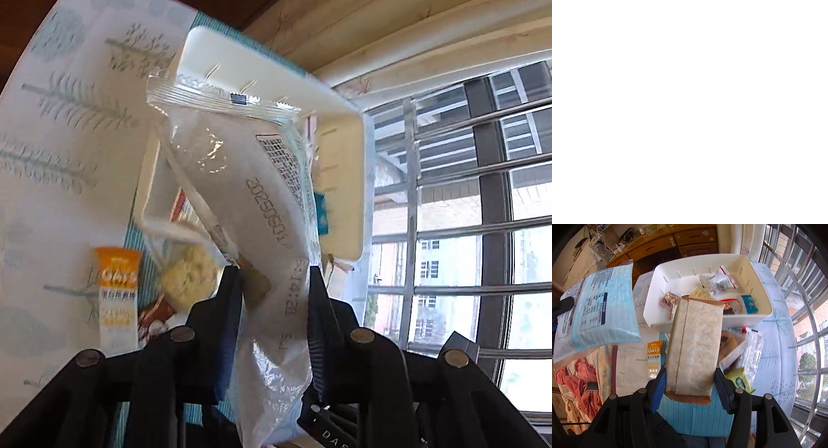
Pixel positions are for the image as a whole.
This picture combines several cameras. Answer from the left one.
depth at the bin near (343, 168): 0.51 m.
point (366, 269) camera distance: 0.61 m.
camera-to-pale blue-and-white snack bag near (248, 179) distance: 0.10 m.
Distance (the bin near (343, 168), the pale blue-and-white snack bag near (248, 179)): 0.43 m.
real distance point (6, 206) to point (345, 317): 0.35 m.
